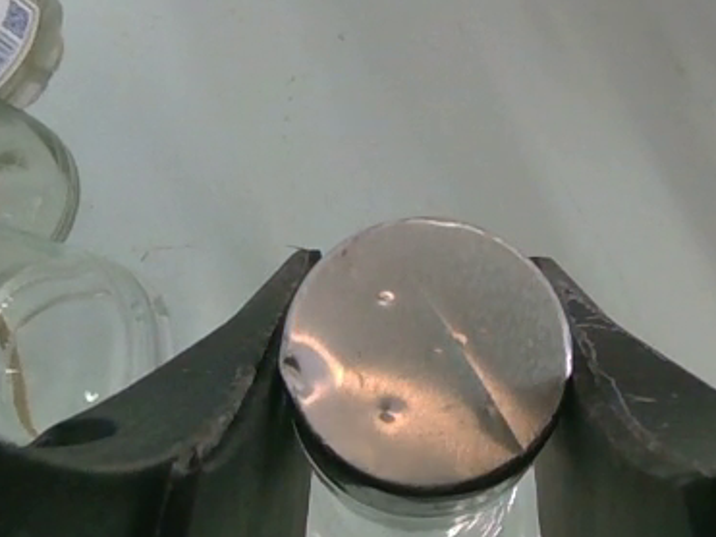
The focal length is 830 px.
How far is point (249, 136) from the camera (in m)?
0.49
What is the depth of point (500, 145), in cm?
57.7
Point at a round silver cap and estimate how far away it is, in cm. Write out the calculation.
Position in the image: (423, 364)
Opposite edges: (426, 219), (426, 495)
Span in the image = 495 - 219 = 276 px
Physical span ≈ 3.5 cm
Distance from the camera = focal length * physical span / span in the image = 830 * 3.5 / 276 = 10.5 cm
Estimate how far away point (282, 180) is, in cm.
47.9
